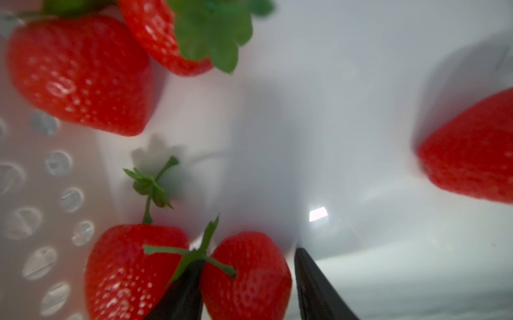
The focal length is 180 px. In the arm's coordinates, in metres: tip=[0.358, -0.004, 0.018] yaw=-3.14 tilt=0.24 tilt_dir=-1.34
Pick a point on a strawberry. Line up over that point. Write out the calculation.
Strawberry: pixel (79, 62)
Where the gripper would land: (252, 258)
Error right in the image ≈ -0.053 m
Error up in the image ≈ 0.084 m
Image right, in the arm's axes = (cos(yaw), sin(yaw)) = (cos(-3.14), sin(-3.14)) = (-1.000, -0.002)
Image up, in the arm's axes = (-sin(yaw), cos(yaw)) = (0.002, -1.000)
Move = error right * image right + error up * image up = -0.053 * (-1.000, -0.002) + 0.084 * (0.002, -1.000) = (0.053, -0.084) m
Target = tip + move = (0.358, -0.004) + (0.053, -0.084) = (0.411, -0.088) m
Distance to move = sqrt(0.053^2 + (-0.084)^2) = 0.099 m
Lined up to begin with (within 0.02 m)? 0.099 >= 0.02, so no
